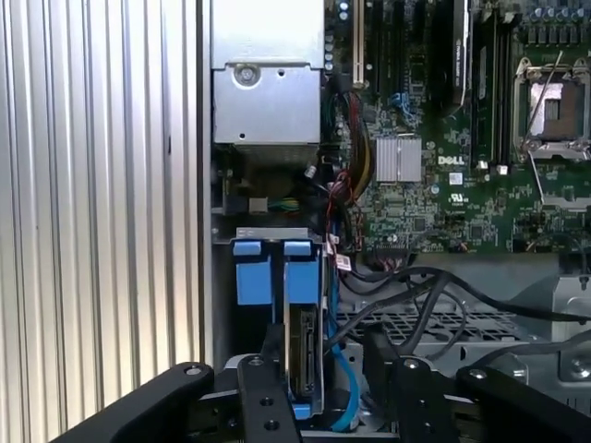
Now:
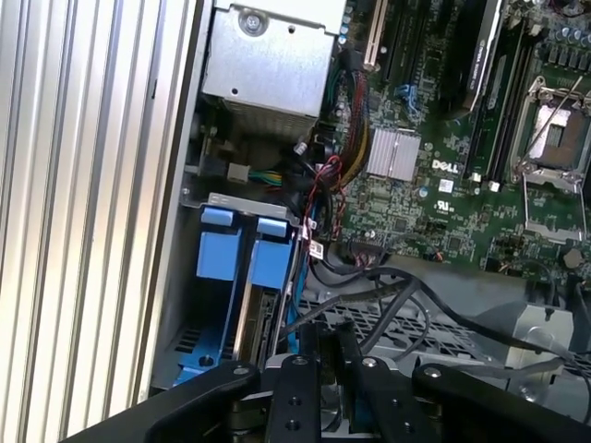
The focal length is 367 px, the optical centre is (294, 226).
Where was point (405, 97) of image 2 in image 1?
[399, 104]
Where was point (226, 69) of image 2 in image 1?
[232, 119]
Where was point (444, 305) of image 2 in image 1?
[480, 293]
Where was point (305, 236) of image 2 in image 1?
[330, 252]
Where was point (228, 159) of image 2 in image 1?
[247, 195]
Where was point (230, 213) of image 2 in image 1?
[258, 243]
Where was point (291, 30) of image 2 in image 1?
[281, 73]
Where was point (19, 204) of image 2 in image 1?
[69, 271]
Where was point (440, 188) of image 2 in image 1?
[451, 182]
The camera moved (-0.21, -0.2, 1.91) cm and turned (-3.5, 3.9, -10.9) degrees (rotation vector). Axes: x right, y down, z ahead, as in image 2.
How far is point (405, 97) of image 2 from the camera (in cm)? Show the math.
Match in image 1: (399, 104)
Lens distortion: small
Corrected for the turn = (399, 104) rotated by (3.5, -3.9, 10.9) degrees = (398, 101)
Disparity in x = 398 - 405 = -7 px, too small to triangulate
Depth by eye: about 33.1 cm
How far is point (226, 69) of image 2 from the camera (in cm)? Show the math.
Match in image 1: (232, 119)
Lens distortion: small
Corrected for the turn = (232, 119) rotated by (3.5, -3.9, 10.9) degrees = (229, 80)
Disparity in y = 80 - 69 = 11 px
Pixels from centre = 80 - 226 = -146 px
Depth = (focal length * move down - pixels from centre * move ahead) / disparity = (367 * (-0.2) - (-146) * 1.91) / 11 = (-73.4 - (-278.86)) / 11 = 205.46 / 11 = 18.7 cm
